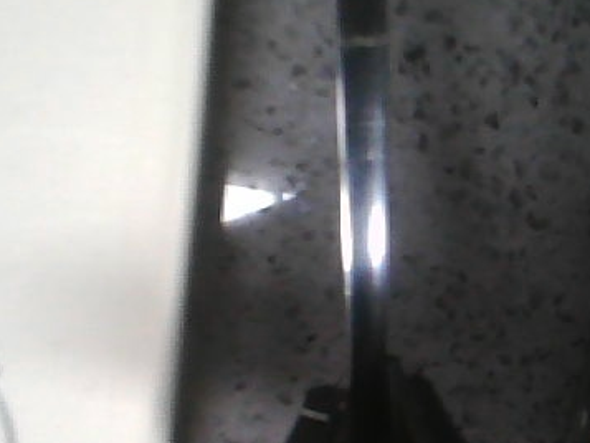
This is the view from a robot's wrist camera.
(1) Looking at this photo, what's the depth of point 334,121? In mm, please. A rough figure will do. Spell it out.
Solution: one hundred thirty-nine millimetres
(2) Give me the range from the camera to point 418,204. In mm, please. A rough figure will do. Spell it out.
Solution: one hundred forty-one millimetres
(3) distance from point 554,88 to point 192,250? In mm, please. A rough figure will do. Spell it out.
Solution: sixty-nine millimetres
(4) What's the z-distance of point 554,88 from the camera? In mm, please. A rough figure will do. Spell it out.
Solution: one hundred thirty-four millimetres
